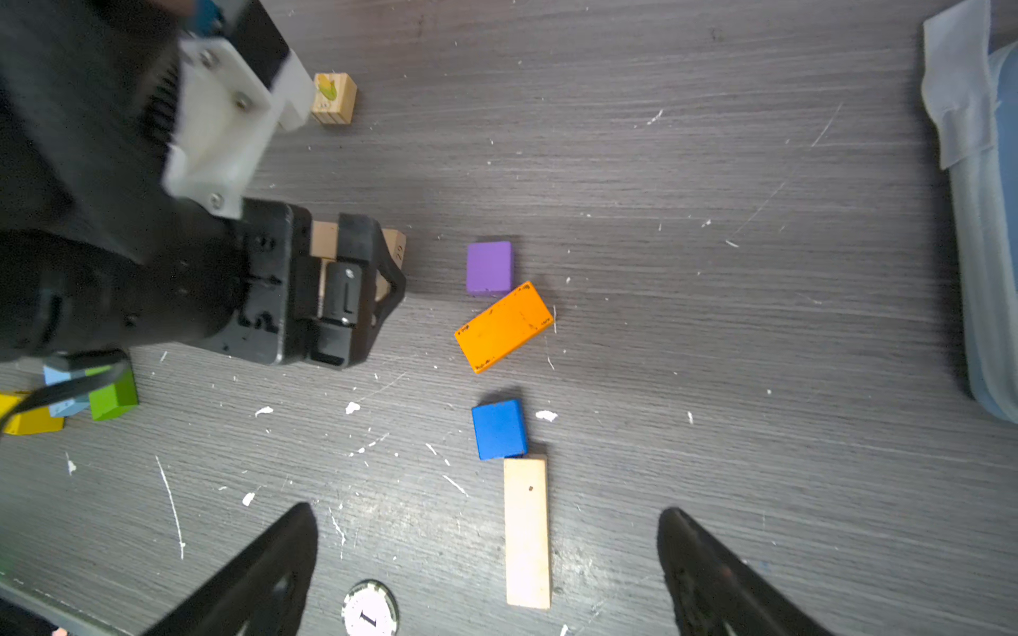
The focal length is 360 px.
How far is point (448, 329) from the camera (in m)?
0.245
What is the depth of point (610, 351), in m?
0.219
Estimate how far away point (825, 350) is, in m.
0.193
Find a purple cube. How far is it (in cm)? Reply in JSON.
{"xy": [489, 267], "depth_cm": 22.7}
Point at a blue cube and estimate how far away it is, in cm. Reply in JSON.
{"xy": [498, 430], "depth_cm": 21.4}
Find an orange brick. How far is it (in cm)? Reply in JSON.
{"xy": [505, 326], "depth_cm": 22.2}
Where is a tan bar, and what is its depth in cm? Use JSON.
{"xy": [528, 535], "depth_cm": 20.6}
